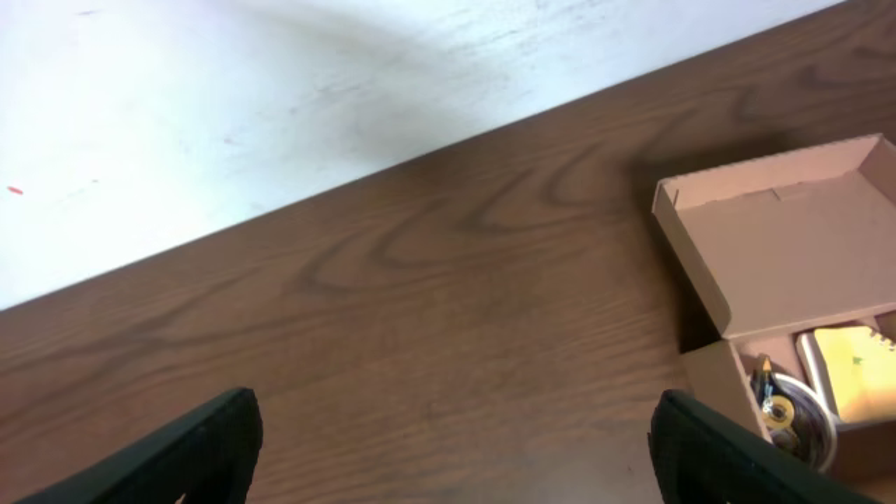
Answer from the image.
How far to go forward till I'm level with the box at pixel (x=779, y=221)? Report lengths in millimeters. Looks like 304 mm.
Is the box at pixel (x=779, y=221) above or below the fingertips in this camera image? In the camera image, the box at pixel (x=779, y=221) is above the fingertips.
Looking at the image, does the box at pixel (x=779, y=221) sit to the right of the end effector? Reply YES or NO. YES
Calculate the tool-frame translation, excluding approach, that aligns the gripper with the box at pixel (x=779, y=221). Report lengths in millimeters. You'd move 293 mm to the right and 80 mm down.
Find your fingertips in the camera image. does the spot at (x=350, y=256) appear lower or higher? The spot at (x=350, y=256) is higher in the camera image.
